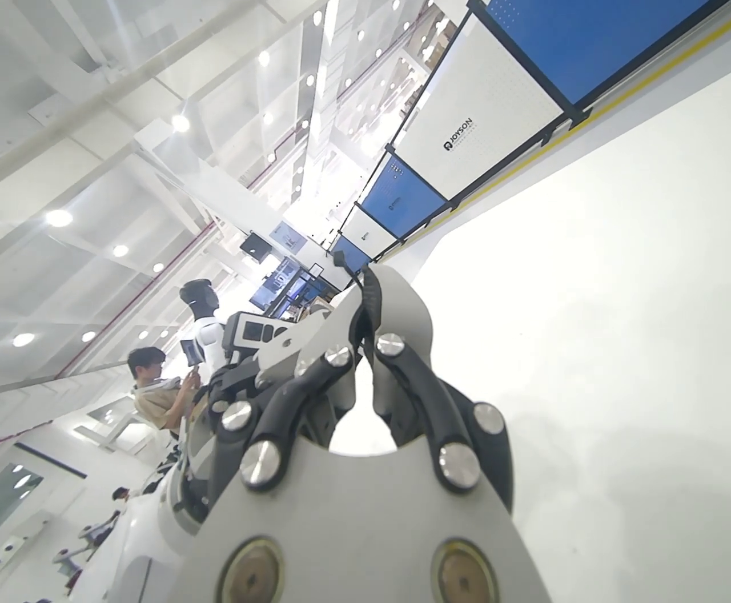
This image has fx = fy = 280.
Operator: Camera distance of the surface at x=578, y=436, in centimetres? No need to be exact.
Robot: 17cm from the camera.
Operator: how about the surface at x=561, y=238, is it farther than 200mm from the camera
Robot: yes
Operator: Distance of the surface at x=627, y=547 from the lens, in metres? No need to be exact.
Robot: Maybe 0.12m.
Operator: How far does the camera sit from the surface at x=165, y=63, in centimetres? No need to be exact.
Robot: Looks like 513cm.
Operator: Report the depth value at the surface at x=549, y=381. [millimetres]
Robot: 207mm from the camera.
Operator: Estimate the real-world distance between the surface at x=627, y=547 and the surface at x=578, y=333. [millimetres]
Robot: Looks like 135mm.
